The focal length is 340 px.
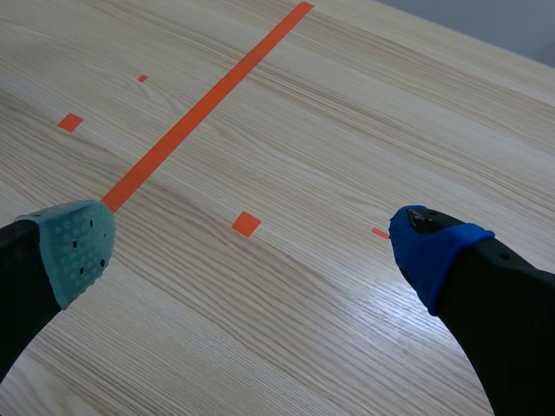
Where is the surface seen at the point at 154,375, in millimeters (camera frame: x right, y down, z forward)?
(-93, 123, 243)

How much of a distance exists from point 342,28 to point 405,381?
1.348 ft

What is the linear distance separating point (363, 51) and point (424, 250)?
391mm

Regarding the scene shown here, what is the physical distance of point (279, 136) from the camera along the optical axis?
1.154ft

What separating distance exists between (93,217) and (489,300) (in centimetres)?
10.6

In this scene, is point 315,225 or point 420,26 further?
point 420,26

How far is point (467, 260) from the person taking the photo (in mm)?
82

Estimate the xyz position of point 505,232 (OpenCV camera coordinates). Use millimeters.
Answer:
(208, 25, 314)

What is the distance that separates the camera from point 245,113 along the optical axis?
1.193 ft

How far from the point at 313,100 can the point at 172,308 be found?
258 millimetres

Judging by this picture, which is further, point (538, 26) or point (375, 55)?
point (538, 26)

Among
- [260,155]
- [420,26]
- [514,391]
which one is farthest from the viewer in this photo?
[420,26]

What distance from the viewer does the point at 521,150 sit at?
1.186ft

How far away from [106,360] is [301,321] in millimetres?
147

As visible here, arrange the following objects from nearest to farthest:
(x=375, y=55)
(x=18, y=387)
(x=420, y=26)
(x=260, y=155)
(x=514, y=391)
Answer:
(x=514, y=391) → (x=18, y=387) → (x=260, y=155) → (x=375, y=55) → (x=420, y=26)

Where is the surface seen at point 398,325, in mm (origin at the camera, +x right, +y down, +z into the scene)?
(92, 96, 270)

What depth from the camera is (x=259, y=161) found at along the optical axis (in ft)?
1.10

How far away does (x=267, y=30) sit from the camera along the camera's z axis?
0.43 m

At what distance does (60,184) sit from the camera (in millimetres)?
311

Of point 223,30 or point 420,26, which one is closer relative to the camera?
point 223,30

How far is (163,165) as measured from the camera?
327mm

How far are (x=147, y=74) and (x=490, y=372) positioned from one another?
41.0cm

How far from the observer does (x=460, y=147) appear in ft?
1.18
